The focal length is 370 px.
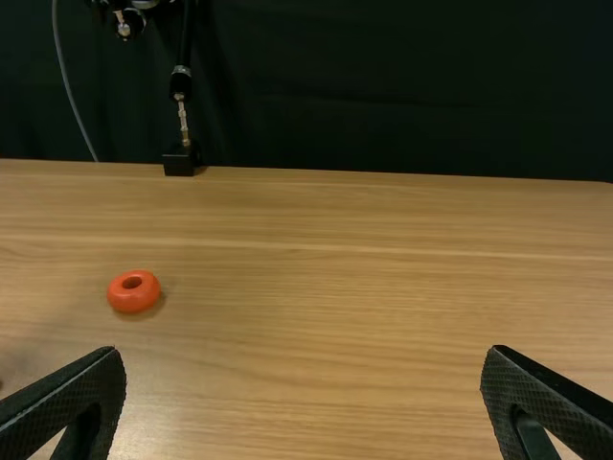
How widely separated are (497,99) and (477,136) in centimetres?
6.7

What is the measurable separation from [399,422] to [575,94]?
638mm

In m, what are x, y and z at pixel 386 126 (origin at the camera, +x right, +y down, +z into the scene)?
(0.155, -0.190, 0.669)

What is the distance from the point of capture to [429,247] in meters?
0.420

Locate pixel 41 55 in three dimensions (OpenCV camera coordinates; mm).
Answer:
(-457, -312, 649)

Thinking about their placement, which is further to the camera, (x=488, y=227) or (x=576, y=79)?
(x=576, y=79)

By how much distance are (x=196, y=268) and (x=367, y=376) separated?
0.202m

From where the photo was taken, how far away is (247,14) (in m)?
0.603

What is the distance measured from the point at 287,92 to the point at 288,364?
1.687 ft

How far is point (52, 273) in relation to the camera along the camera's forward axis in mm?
371

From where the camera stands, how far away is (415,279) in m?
0.371

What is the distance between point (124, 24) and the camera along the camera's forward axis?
478 mm

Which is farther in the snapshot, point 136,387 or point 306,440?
point 136,387

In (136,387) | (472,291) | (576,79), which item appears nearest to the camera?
(136,387)

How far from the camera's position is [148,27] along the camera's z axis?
24.03 inches

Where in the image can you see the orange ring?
(133, 290)

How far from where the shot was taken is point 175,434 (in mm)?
233

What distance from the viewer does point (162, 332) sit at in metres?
0.307
